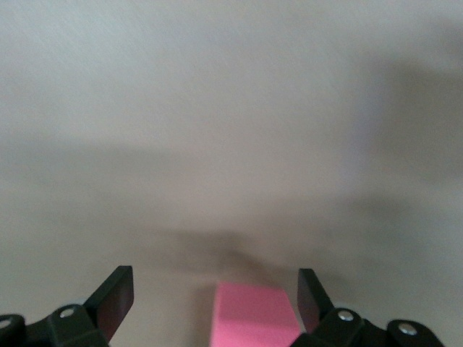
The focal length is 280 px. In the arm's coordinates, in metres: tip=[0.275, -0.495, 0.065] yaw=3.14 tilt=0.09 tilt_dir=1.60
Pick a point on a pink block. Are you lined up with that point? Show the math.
Pink block: pixel (253, 316)
Going straight down, the gripper lands at: (221, 236)
Offset right in the image: about 0.023 m
Offset up in the image: about -0.042 m
Image right, in the arm's axes = (cos(yaw), sin(yaw)) = (cos(3.14), sin(3.14)) = (-1.000, 0.002)
Image up, in the arm's axes = (-sin(yaw), cos(yaw)) = (-0.002, -1.000)
Move = offset right * image right + offset up * image up = 0.023 * (-1.000, 0.002) + (-0.042) * (-0.002, -1.000) = (-0.023, 0.042) m
New position = tip + move = (0.275, -0.495) + (-0.023, 0.042) = (0.252, -0.453) m
Distance to move = sqrt((-0.023)^2 + 0.042^2) = 0.048 m
Lined up (within 0.02 m)? 0.048 >= 0.02, so no
